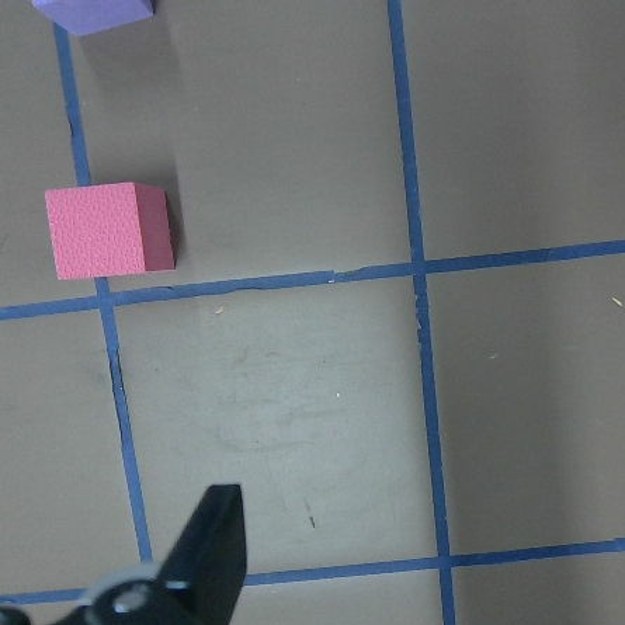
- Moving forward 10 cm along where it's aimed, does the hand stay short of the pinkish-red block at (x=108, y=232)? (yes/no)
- yes
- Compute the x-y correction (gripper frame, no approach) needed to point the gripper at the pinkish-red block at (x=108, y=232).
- left by 205 mm; up by 48 mm
